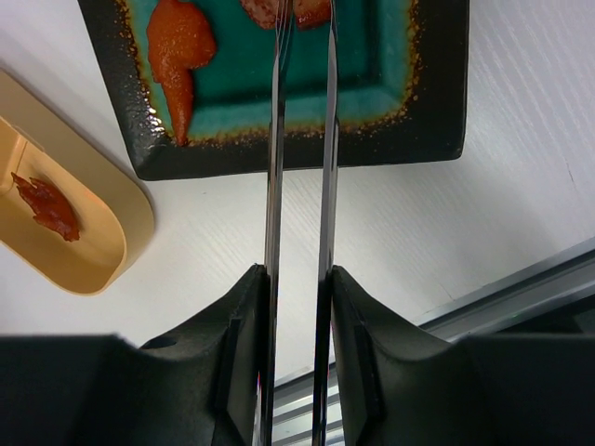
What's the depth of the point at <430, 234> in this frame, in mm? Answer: About 242 millimetres.
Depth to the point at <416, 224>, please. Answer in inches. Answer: Somewhere near 9.5 inches.
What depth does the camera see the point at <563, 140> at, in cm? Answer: 20.1 centimetres from the camera.
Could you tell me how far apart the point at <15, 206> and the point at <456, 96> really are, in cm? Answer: Looks like 34.0 centimetres.
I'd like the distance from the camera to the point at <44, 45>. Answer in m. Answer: I'd say 0.246 metres.
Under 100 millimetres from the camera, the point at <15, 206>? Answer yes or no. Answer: no
